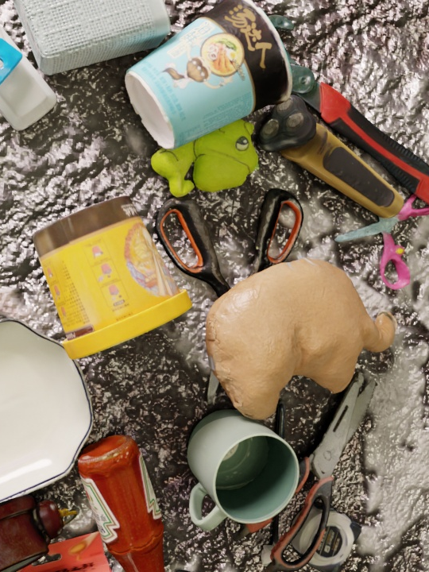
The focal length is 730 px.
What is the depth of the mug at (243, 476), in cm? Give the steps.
Edge pixels: (237, 410), (237, 522)
Actual size parallel to the image plane ≈ 10.8 cm
Size in pixels = 522 - 410 = 112 px
Distance = focal length * actual size / size in pixels = 730 * 10.8 / 112 = 70.4 cm
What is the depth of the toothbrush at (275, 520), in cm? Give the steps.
Edge pixels: (280, 399), (268, 566)
Actual size parallel to the image plane ≈ 17.6 cm
Size in pixels = sqrt((280 - 268)^2 + (566 - 399)^2) = 167 px
Distance = focal length * actual size / size in pixels = 730 * 17.6 / 167 = 76.9 cm
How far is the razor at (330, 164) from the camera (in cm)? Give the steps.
Edge pixels: (274, 106), (390, 217)
Actual size parallel to the image plane ≈ 16.0 cm
Size in pixels = sqrt((390 - 274)^2 + (217 - 106)^2) = 161 px
Distance = focal length * actual size / size in pixels = 730 * 16.0 / 161 = 72.5 cm
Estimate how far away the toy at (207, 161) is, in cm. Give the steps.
Edge pixels: (151, 167), (254, 128)
Actual size parallel to the image plane ≈ 10.6 cm
Size in pixels = sqrt((254 - 151)^2 + (167 - 128)^2) = 110 px
Distance = focal length * actual size / size in pixels = 730 * 10.6 / 110 = 70.3 cm
